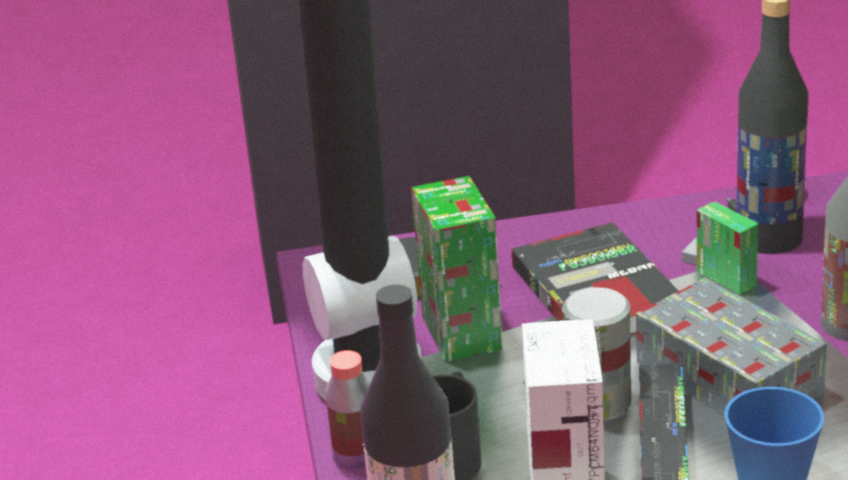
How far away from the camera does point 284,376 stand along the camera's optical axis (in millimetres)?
3361

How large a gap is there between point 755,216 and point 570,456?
1.755 feet

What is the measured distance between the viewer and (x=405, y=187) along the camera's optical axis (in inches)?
133.94

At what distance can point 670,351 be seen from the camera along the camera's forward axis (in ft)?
6.21

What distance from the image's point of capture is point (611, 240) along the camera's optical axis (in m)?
2.12

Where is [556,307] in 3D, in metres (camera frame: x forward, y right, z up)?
(2.021, 0.144, -0.073)

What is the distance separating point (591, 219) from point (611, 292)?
0.37 meters

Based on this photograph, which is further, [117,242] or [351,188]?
[117,242]

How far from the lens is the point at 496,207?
3.45m

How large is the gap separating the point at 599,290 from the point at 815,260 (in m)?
0.37

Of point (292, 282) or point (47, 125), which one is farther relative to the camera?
point (47, 125)

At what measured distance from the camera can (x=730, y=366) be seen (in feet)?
5.99

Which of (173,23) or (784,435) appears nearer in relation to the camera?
(784,435)

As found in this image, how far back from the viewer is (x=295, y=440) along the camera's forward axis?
3.19 metres

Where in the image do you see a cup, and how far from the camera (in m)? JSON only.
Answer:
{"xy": [773, 425], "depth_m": 1.781}

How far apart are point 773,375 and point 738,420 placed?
7.4 cm

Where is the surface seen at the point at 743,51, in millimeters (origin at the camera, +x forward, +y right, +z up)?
(4368, 749, 442)

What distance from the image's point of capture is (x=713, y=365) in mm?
1845
